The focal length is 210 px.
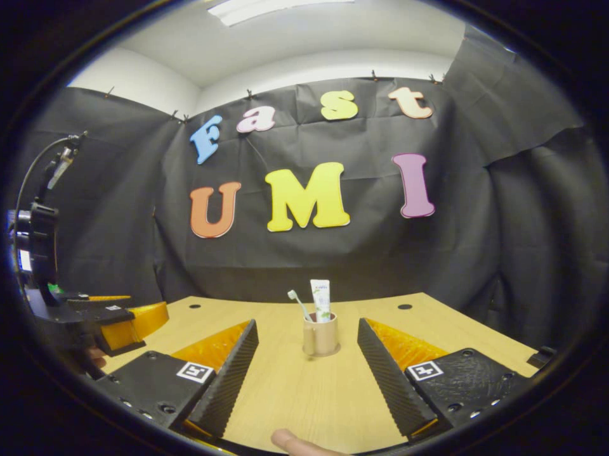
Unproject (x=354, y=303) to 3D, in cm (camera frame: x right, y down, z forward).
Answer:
(19.2, 33.3, 71.9)

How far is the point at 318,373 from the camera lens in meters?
0.302

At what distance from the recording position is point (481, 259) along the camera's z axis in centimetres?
58.7

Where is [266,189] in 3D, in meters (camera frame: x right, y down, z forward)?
(-0.179, -0.203, 0.917)

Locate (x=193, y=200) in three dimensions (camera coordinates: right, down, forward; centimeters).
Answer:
(-63.0, -18.1, 102.3)

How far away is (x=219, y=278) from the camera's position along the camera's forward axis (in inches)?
34.96

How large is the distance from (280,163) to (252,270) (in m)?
0.573

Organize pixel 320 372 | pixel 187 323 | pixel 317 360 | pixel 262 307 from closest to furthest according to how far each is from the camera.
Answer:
pixel 320 372, pixel 317 360, pixel 187 323, pixel 262 307

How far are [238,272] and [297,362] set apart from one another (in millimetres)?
594

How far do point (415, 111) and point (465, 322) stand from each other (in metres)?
1.050

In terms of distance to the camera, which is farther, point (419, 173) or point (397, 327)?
point (419, 173)

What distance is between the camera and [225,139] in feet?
3.378

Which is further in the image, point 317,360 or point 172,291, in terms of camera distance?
point 172,291

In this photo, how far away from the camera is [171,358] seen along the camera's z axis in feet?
0.199

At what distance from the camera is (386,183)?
733mm

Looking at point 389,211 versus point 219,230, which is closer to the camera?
point 389,211

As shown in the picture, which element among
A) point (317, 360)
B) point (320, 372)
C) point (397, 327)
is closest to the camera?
point (320, 372)

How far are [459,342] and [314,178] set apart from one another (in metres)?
0.841

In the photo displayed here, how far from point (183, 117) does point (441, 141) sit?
176.7 centimetres

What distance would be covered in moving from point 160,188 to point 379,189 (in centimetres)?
128.7

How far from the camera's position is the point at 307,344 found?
15.36 inches

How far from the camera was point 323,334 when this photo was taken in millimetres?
384

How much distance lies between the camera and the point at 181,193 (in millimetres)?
1052
